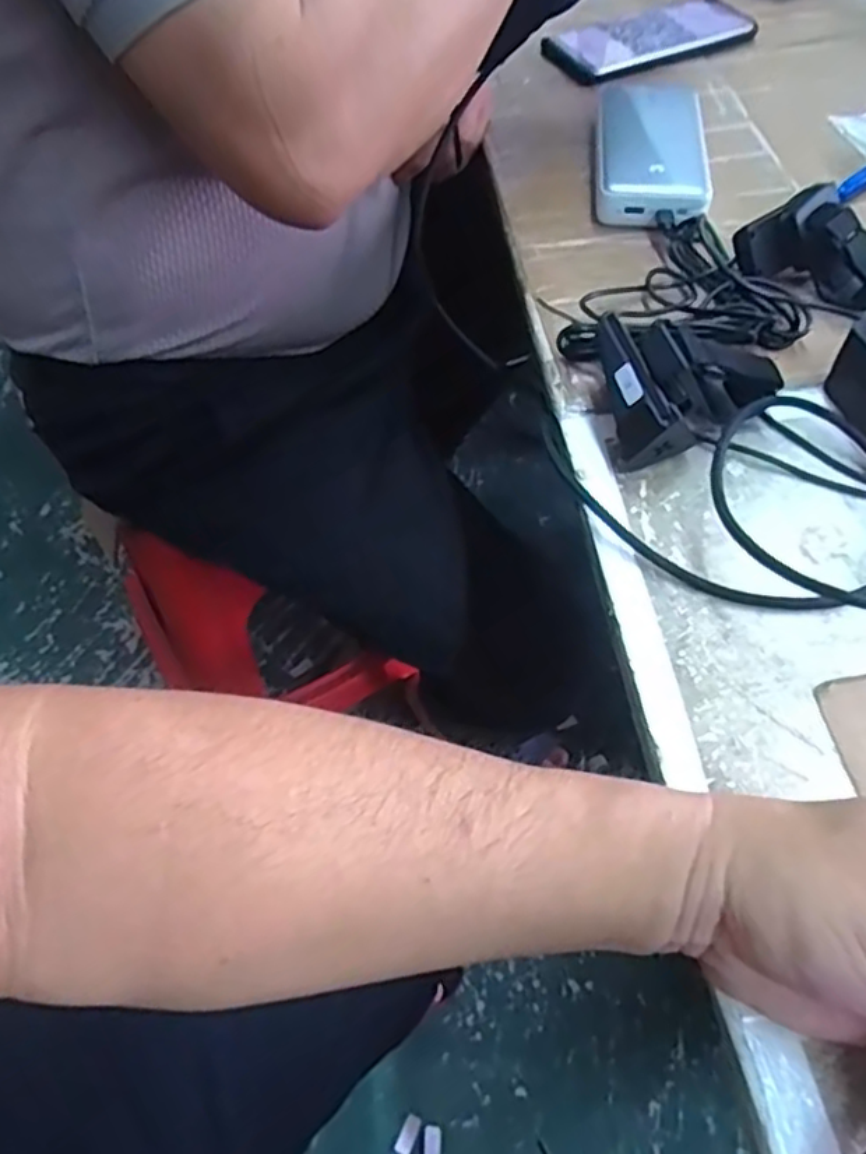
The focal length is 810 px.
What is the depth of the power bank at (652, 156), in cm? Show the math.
Edge pixels: (650, 86), (650, 228)
True size ≈ 9.7 cm
Size in the image = 228 − 86 = 142 px
Distance from the camera = focal length × true size ÷ size in the image = 810 × 9.7 ÷ 142 = 55.3 cm
